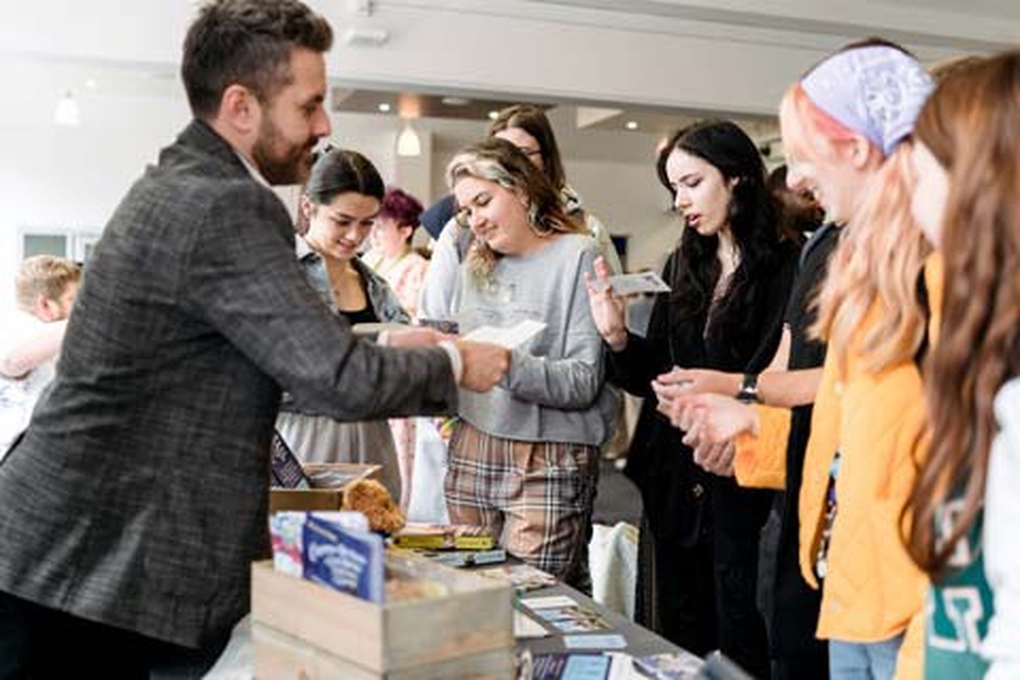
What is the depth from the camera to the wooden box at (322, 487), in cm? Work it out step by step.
Edge pixels: (269, 509), (380, 467)
True size across the view ≈ 20.2 cm
Size in pixels = √((380 - 269)² + (509 - 467)²) = 119 px
Focal length ≈ 1090 px
Distance = focal length · true size / size in pixels = 1090 · 20.2 / 119 = 185.0 cm
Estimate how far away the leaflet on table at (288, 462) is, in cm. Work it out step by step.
Edge pixels: (277, 429), (277, 487)
True size across the view ≈ 10.4 cm
Size in pixels = 487 - 429 = 58 px
Distance = focal length · true size / size in pixels = 1090 · 10.4 / 58 = 195.4 cm
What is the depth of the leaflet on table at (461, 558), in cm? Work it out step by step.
Edge pixels: (426, 556), (506, 553)
True size across the view ≈ 15.4 cm
Size in pixels = √((506 - 426)² + (556 - 553)²) = 80 px
Distance = focal length · true size / size in pixels = 1090 · 15.4 / 80 = 209.8 cm
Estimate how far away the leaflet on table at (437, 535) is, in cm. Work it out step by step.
Edge pixels: (392, 537), (493, 537)
True size across the view ≈ 19.8 cm
Size in pixels = 493 - 392 = 101 px
Distance = focal length · true size / size in pixels = 1090 · 19.8 / 101 = 213.7 cm
